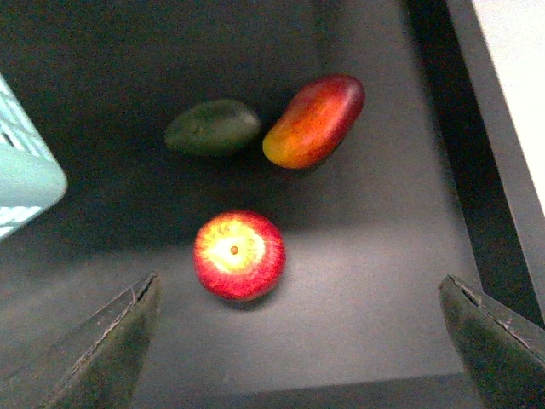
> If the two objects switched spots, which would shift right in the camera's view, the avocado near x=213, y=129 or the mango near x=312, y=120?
The avocado
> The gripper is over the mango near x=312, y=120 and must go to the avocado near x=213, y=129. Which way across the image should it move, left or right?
Left
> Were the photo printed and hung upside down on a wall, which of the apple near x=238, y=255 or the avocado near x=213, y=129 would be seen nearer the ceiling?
The apple
